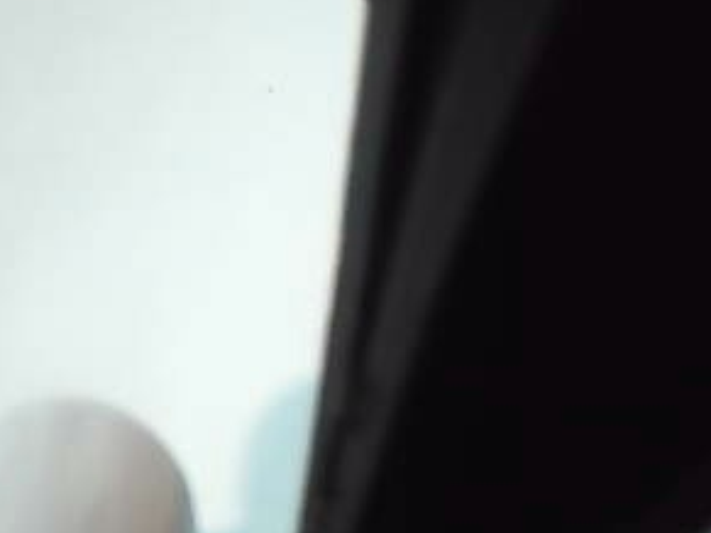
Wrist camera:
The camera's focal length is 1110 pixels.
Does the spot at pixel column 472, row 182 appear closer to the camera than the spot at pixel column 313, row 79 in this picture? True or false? true
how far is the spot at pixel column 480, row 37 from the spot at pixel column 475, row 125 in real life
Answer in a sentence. As the crow flies, the spot at pixel column 475, row 125 to the spot at pixel column 480, row 37 is 0.6 cm.
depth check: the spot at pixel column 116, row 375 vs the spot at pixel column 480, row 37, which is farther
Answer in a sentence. Given the spot at pixel column 116, row 375 and the spot at pixel column 480, row 37, the farther one from the lens is the spot at pixel column 116, row 375.
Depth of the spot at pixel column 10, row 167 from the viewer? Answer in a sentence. Along the camera's viewing axis, the spot at pixel column 10, row 167 is 31.4 cm out.
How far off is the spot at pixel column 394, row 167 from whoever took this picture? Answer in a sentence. The distance between the lens and the spot at pixel column 394, row 167 is 8.3 cm.
